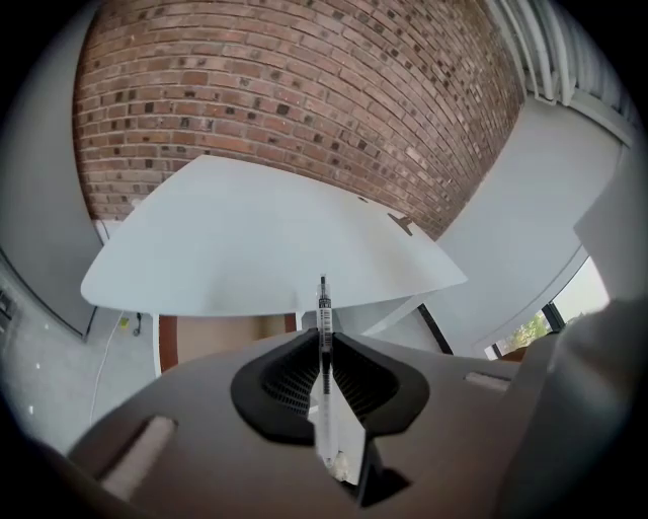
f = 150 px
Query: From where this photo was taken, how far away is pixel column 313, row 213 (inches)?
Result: roughly 15.8 in
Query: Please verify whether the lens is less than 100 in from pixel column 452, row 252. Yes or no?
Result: yes
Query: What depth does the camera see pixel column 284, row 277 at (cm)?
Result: roughly 21.3 cm
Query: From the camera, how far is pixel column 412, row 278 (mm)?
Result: roughly 368 mm
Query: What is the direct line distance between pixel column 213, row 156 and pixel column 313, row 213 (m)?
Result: roughly 0.483 m
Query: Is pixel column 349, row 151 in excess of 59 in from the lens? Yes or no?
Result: no
